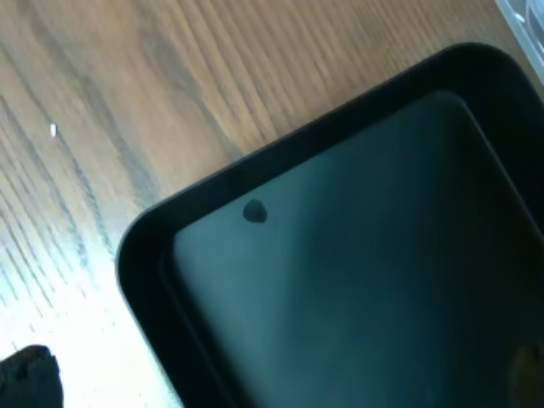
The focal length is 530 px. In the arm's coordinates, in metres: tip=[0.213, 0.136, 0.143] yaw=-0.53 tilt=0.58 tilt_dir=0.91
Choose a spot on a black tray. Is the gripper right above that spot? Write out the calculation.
Black tray: at (346, 276)
Where the gripper would land: (250, 295)
Gap right in the picture ≈ 0.045 m
Gap up in the picture ≈ 0.009 m
Picture right, in the arm's axes = (cos(yaw), sin(yaw)) = (cos(-0.53), sin(-0.53)) = (0.863, -0.506)
Picture up, in the arm's axes = (-sin(yaw), cos(yaw)) = (0.506, 0.863)
Move = gap right · picture right + gap up · picture up = 0.045 · (0.863, -0.506) + 0.009 · (0.506, 0.863) = (0.043, -0.015) m
Goal = tip + move = (0.213, 0.136) + (0.043, -0.015) = (0.256, 0.121) m
Distance to move = √(0.043² + (-0.015)²) = 0.046 m
Lined up (within 0.02 m)? 0.046 ≥ 0.02, so no
